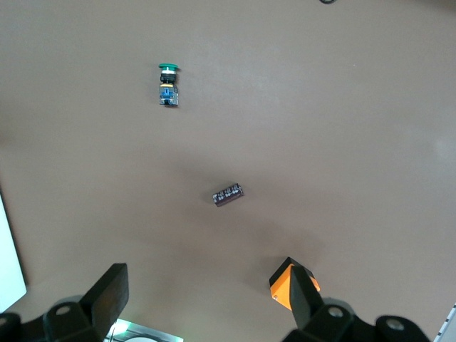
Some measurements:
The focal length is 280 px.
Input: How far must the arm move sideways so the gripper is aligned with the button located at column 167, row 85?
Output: 10.5 cm to the left
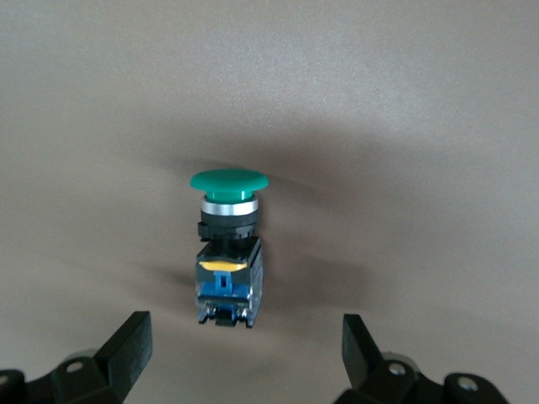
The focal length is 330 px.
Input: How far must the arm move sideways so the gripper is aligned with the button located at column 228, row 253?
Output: 1.0 cm to the left
